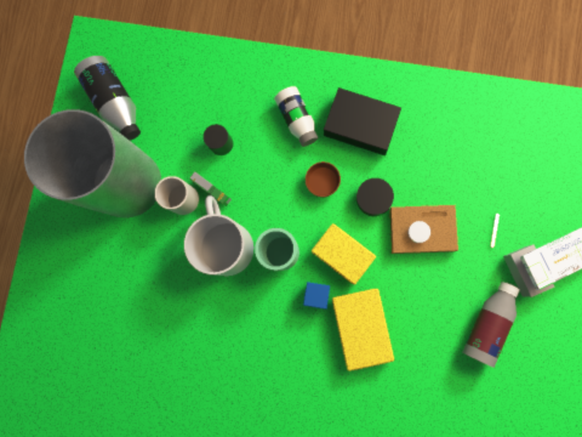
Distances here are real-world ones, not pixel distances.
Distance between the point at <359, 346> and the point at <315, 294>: 10.6 cm
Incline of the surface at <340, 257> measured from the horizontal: 0°
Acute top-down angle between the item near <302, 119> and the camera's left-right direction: 64°
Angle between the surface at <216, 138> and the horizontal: 0°
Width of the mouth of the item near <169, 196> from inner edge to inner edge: 4.7 cm
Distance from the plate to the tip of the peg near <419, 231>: 1.2 cm
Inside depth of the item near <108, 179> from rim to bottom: 19.6 cm
